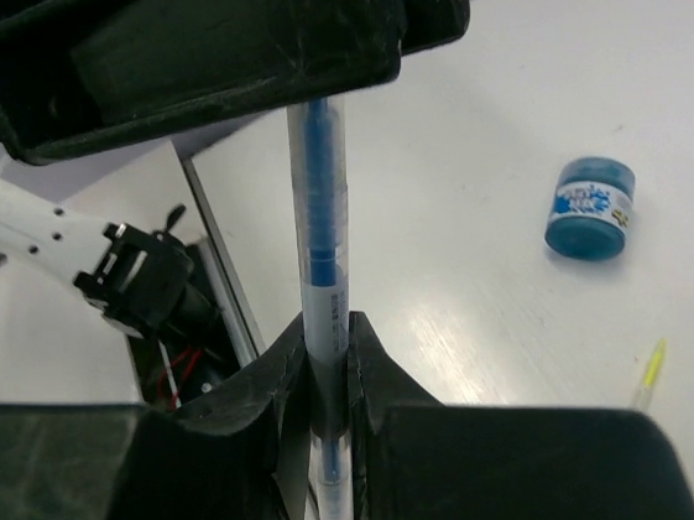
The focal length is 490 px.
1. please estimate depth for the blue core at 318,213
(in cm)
9.3 cm or so.
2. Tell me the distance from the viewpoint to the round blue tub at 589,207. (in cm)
Depth: 39.8 cm.
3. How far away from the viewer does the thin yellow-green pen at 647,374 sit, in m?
Roughly 0.381 m.
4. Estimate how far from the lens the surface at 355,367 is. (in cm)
Approximately 9.7 cm.
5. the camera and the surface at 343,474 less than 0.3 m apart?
Yes
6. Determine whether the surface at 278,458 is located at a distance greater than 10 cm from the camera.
No
